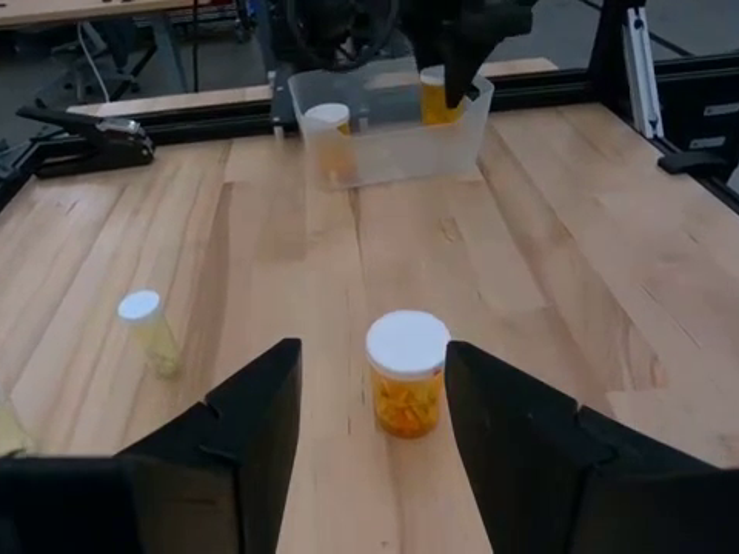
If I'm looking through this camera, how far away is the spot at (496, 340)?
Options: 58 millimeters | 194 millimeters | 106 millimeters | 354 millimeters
354 millimeters
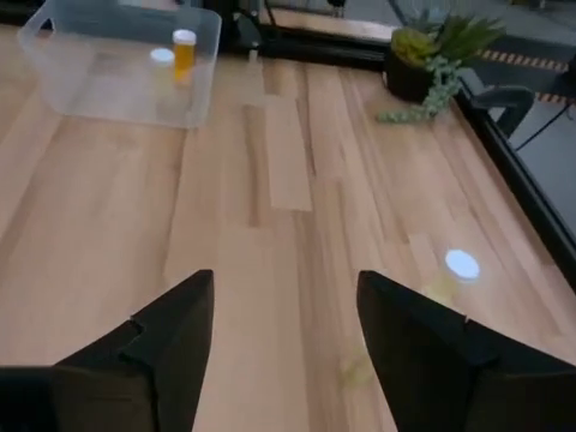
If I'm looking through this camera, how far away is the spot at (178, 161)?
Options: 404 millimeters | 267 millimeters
404 millimeters
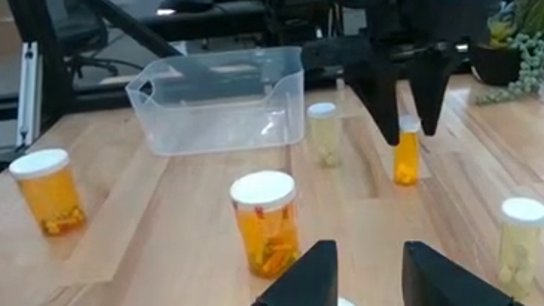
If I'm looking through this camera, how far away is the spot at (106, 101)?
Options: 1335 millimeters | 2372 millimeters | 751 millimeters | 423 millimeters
751 millimeters
